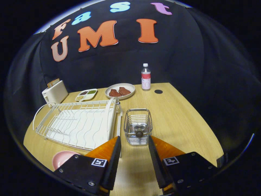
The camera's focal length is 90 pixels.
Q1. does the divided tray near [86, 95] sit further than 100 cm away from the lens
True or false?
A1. false

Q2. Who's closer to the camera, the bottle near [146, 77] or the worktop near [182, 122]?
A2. the worktop

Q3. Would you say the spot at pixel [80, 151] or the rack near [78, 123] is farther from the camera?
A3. the rack near [78, 123]

